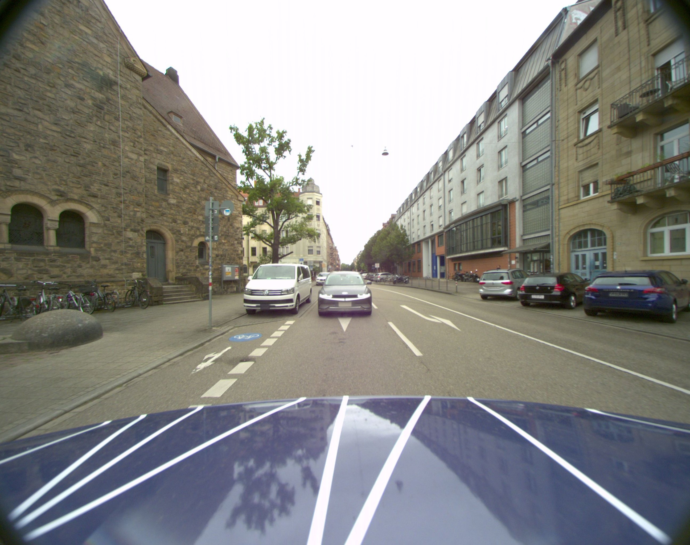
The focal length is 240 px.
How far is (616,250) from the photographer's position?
12.5 m

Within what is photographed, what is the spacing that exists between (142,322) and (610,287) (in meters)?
14.6

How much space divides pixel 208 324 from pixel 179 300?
6.44 meters

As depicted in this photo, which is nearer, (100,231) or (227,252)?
(100,231)

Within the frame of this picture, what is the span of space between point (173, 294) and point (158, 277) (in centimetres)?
196

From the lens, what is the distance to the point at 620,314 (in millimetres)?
7045

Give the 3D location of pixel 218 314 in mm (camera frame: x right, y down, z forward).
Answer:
(-4943, 1523, 9373)

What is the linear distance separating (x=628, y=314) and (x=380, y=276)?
3258cm

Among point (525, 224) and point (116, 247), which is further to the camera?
point (525, 224)

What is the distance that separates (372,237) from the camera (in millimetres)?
73275

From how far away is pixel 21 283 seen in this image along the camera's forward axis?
26.1 ft

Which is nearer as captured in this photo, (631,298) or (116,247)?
(631,298)

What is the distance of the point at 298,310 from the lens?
10.6 metres

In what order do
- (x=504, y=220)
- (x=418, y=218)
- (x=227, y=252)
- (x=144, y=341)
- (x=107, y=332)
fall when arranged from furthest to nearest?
(x=418, y=218) → (x=504, y=220) → (x=227, y=252) → (x=107, y=332) → (x=144, y=341)

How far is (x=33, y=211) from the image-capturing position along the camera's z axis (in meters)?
8.41

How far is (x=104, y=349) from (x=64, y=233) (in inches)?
281

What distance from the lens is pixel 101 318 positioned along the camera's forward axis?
833 cm

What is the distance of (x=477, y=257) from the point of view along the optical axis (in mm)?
26392

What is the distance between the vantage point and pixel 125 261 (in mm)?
10465

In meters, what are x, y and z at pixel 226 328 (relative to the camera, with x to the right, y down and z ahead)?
(-3.64, 1.61, 7.32)

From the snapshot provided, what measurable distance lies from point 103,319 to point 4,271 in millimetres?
3071

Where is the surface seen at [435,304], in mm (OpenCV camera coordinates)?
(4659, 1519, 12634)

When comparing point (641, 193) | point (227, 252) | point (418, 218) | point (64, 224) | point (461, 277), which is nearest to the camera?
point (64, 224)
